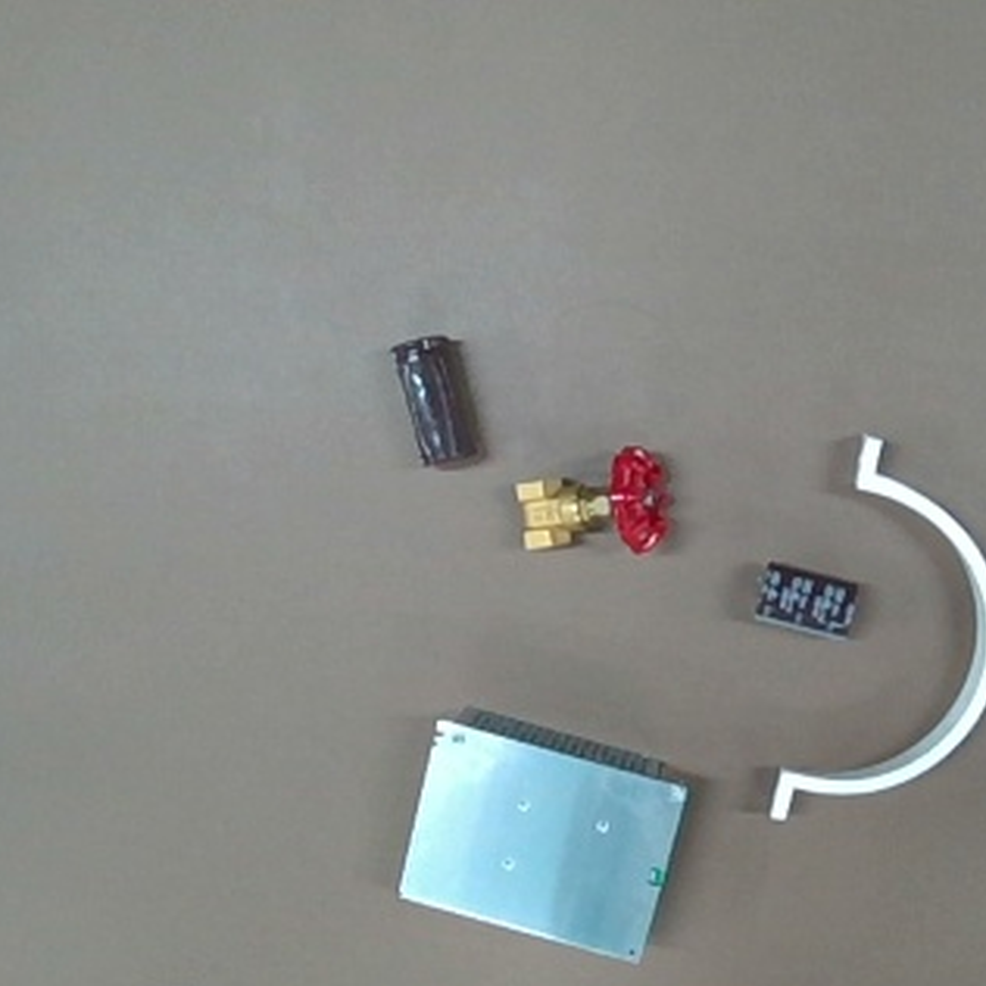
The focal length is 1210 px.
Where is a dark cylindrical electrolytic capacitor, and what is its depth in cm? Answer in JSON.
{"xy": [425, 363], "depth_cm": 59.3}
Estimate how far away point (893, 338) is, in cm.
59.7
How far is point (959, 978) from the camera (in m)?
0.645
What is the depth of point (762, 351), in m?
0.603
